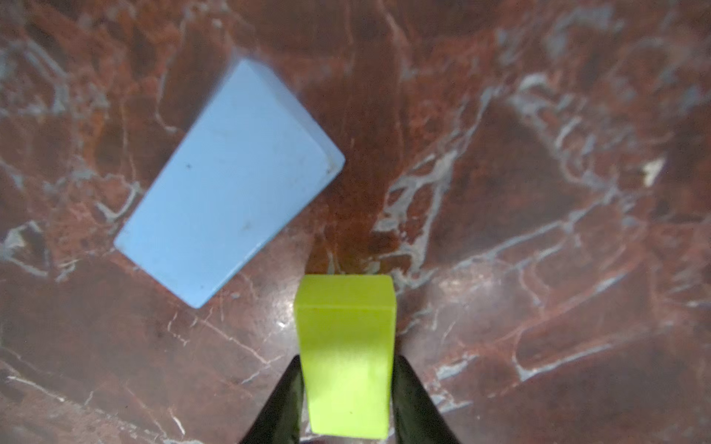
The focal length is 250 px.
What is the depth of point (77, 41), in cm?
6.3
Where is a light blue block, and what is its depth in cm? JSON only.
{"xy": [255, 159], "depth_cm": 5.7}
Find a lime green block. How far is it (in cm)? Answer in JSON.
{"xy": [344, 307], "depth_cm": 7.2}
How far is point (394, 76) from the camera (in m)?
0.061
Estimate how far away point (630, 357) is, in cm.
9.0
